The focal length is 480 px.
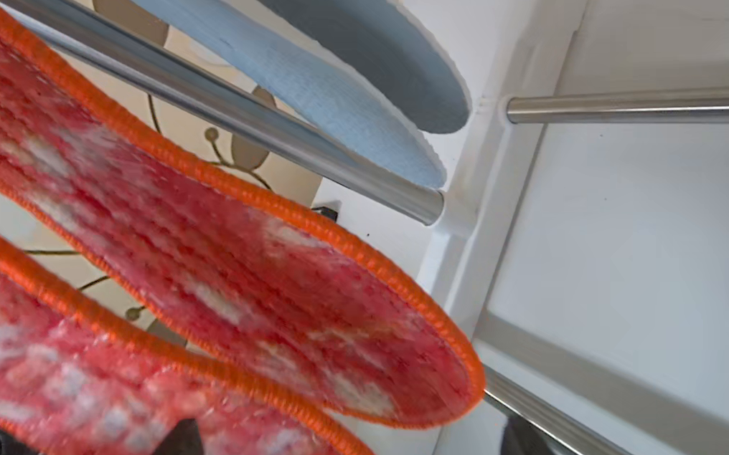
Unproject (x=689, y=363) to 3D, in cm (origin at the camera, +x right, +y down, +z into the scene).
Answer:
(14.7, 5.6, 23.2)

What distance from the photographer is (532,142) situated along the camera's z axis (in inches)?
13.21

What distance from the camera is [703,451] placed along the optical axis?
220 millimetres

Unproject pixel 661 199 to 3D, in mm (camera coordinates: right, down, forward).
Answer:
(156, -15, 261)

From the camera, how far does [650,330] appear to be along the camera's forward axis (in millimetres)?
249

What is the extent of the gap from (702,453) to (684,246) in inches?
3.37

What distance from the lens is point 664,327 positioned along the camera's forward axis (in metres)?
0.245

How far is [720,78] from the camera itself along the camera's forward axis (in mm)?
252

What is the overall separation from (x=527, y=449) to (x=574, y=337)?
0.207 m

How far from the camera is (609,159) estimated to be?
11.44 inches

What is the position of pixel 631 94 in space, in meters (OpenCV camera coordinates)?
(0.157, -0.075, 0.285)

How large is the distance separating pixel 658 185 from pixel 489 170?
0.098 meters

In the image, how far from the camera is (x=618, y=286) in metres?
0.267

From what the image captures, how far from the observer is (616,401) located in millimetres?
254

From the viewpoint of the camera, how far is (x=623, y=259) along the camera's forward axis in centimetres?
26.8
